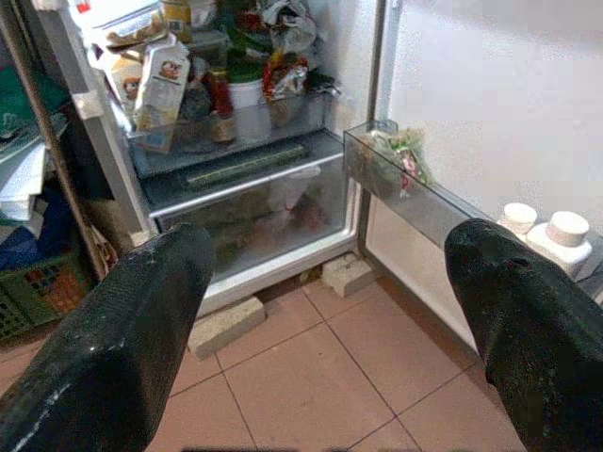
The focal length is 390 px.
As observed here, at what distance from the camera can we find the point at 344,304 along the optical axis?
0.975 meters

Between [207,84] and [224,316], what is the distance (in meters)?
0.514

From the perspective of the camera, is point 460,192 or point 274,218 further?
point 274,218

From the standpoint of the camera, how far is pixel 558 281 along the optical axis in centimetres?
6.9

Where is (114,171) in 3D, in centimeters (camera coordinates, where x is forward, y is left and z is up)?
(60.3, 30.5, 8.3)

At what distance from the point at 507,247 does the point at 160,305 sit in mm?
72

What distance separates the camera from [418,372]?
842 millimetres

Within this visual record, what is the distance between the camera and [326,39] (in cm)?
81.8

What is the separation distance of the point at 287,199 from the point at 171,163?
10.07 inches

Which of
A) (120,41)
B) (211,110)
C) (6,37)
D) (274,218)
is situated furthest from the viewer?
(274,218)

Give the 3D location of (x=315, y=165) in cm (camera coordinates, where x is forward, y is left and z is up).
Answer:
(82.4, -1.9, 12.7)

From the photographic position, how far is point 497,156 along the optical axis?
0.556m

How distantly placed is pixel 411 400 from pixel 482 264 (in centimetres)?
82.5

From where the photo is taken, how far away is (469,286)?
88 mm

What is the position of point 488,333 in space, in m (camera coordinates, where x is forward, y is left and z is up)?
(0.079, -0.038, -0.023)

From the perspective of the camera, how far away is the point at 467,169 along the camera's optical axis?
611mm

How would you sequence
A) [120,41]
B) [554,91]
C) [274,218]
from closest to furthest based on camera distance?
[554,91]
[120,41]
[274,218]

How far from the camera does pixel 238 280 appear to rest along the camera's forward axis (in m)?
0.896

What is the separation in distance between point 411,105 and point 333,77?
23.7cm

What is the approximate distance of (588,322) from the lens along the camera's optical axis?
0.195ft

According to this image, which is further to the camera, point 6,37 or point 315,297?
point 315,297

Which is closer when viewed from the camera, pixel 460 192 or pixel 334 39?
pixel 460 192

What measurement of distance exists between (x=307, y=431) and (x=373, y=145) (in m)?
0.574
